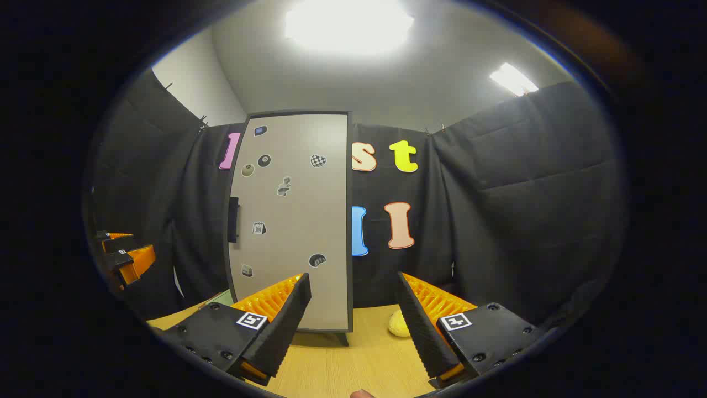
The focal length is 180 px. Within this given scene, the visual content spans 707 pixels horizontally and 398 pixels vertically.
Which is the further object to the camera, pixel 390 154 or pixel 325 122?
pixel 390 154

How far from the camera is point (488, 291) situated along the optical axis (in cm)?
59.9

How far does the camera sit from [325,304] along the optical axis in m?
0.416

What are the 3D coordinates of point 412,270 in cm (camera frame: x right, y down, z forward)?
(37.7, 49.3, 102.5)

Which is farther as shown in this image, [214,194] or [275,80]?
[275,80]

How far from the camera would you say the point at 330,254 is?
0.454 m

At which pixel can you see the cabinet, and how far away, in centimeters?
[293, 221], 46.1 centimeters

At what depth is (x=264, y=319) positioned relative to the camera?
65mm

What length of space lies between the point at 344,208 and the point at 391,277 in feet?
2.741

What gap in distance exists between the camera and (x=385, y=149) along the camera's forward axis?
3.981ft

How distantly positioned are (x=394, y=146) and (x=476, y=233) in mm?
838

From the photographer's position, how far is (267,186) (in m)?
0.471

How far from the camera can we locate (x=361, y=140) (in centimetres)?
121.9

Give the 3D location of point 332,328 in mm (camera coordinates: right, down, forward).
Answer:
(-65, 416, 396)

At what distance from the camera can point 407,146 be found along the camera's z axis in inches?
45.68

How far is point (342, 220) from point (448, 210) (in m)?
0.745

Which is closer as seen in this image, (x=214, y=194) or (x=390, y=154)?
(x=214, y=194)

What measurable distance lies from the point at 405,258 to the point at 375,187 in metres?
0.568
